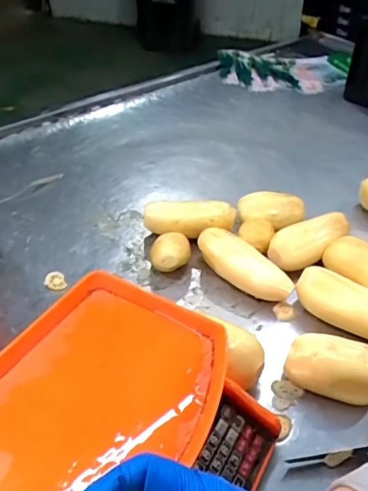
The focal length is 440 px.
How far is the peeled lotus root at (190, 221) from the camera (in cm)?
75.8
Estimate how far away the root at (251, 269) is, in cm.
69.0
